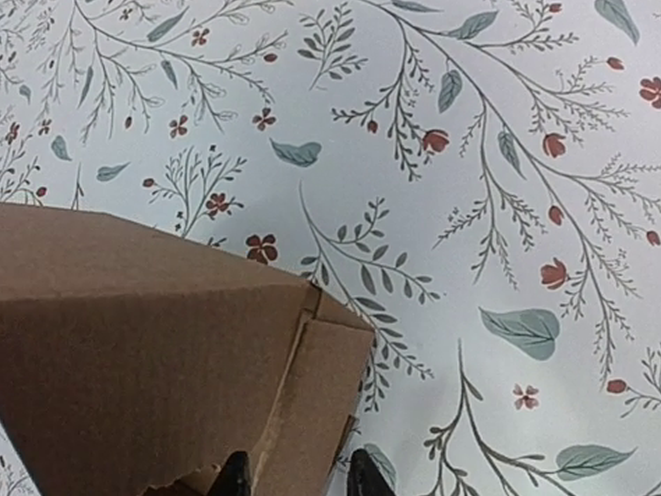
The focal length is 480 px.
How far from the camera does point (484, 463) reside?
16.9 cm

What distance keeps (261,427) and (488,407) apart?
0.096 meters

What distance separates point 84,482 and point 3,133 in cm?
35.9

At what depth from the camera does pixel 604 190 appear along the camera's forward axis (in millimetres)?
176

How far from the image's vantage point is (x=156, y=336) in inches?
3.25

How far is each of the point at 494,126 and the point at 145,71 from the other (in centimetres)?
21.3

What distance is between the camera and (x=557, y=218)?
181 mm

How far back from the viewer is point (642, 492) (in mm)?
146

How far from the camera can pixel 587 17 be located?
0.630ft

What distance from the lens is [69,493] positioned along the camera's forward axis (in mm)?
68

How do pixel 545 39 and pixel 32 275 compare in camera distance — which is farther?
pixel 545 39

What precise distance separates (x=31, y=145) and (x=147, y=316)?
30.1 centimetres

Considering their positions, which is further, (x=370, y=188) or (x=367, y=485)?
(x=370, y=188)

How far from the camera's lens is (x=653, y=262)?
0.164 metres

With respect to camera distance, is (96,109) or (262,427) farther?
(96,109)

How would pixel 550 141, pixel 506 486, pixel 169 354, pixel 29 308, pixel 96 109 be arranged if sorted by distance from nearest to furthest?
pixel 29 308, pixel 169 354, pixel 506 486, pixel 550 141, pixel 96 109

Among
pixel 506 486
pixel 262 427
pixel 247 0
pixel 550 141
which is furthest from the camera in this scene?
pixel 247 0

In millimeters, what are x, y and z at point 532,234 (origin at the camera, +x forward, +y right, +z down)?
(183, 82, -5)

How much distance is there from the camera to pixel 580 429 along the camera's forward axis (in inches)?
6.32

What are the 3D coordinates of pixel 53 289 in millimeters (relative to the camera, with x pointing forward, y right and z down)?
(66, -43, 7)

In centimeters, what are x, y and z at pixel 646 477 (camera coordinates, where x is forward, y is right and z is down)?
(14.7, 12.7, 9.2)

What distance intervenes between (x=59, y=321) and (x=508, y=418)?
6.45 inches

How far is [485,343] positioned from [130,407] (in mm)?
141
